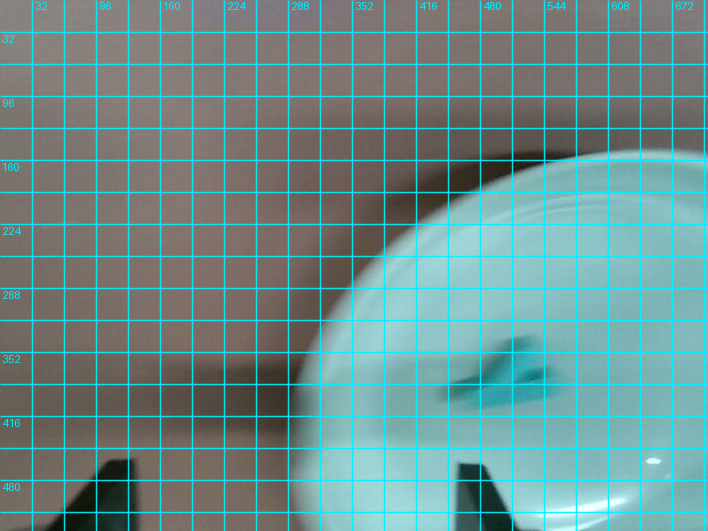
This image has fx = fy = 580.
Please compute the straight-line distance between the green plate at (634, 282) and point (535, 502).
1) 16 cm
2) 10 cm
2)
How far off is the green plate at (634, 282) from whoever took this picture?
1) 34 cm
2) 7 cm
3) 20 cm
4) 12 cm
3)
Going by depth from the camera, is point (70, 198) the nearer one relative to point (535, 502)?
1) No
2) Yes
2)
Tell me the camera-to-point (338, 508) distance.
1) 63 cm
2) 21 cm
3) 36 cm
2)
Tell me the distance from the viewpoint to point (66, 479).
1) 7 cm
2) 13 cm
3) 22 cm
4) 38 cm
3)
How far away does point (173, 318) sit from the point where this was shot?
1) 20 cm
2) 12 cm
1)
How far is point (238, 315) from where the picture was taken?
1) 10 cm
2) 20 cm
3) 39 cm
2)
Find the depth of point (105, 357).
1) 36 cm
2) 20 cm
2)
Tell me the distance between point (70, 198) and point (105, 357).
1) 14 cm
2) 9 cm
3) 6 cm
3)
